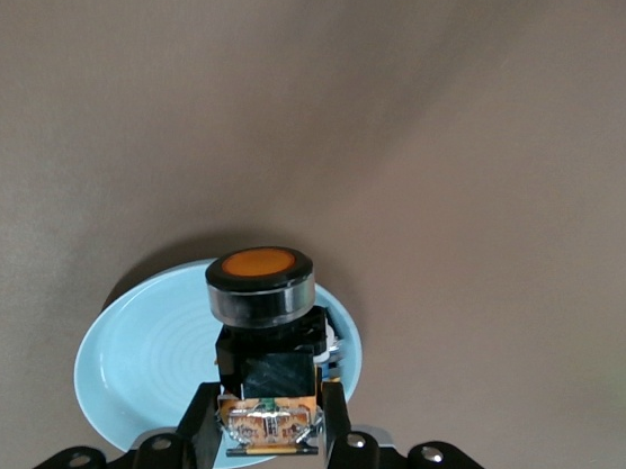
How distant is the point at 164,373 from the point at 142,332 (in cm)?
4.0

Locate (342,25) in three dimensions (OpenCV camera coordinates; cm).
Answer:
(1.5, -10.4, 21.8)

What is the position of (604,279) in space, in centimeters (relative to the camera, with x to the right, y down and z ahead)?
(22.3, 3.5, 33.9)

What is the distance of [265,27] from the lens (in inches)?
8.33

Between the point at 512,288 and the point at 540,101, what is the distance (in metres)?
0.14

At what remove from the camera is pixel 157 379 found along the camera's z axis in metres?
0.30

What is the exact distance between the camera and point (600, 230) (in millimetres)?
314

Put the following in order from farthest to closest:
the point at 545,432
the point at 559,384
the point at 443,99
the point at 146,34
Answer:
the point at 545,432 > the point at 559,384 > the point at 443,99 > the point at 146,34

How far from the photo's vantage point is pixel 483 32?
233mm

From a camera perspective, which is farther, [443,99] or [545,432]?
[545,432]

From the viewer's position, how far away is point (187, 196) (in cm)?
24.3

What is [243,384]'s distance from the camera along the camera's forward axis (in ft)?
0.46

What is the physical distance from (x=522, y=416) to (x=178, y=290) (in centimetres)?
33.7

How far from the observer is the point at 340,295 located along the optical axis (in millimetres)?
297

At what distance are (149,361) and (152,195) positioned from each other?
0.397 ft

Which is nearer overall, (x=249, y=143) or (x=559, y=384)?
(x=249, y=143)

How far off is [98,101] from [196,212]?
7.5 cm

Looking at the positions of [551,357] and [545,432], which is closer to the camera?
[551,357]

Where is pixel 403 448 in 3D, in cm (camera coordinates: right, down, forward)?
(8.2, 19.4, 39.2)

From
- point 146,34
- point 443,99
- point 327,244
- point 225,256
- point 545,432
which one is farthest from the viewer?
point 545,432

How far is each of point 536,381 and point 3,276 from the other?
412 millimetres

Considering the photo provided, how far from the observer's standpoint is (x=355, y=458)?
4.26 inches

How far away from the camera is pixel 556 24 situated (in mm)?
239
